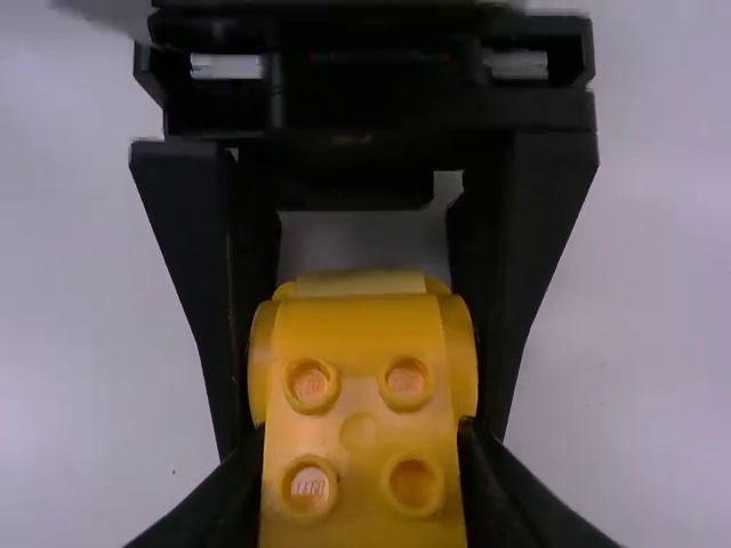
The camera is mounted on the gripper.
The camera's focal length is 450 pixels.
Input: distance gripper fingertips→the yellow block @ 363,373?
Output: 0.020 metres
